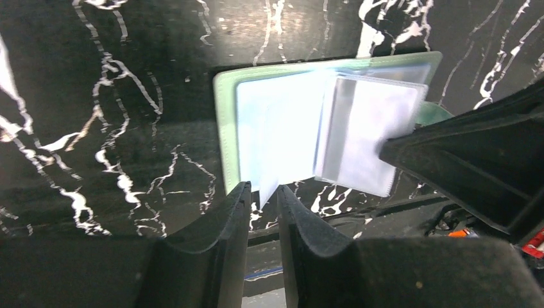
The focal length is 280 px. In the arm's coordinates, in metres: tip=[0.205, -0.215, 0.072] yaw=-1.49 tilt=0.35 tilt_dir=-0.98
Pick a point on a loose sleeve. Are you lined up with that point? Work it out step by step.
Loose sleeve: at (282, 138)
Where the gripper would land: (239, 133)
Error right in the image ~ 0.032 m
Error up in the image ~ -0.011 m
Image right, in the arm's axes = (cos(yaw), sin(yaw)) = (cos(-1.49), sin(-1.49)) = (0.081, -0.997)
Image up, in the arm's axes = (-sin(yaw), cos(yaw)) = (0.997, 0.081)
Move = error right * image right + error up * image up = 0.032 * (0.081, -0.997) + (-0.011) * (0.997, 0.081) = (-0.008, -0.033) m
New position = tip + move = (0.205, -0.215) + (-0.008, -0.033) = (0.197, -0.248) m
Distance to move = sqrt((-0.008)**2 + (-0.033)**2) = 0.034 m
Lined up (within 0.02 m)? 0.034 >= 0.02, so no
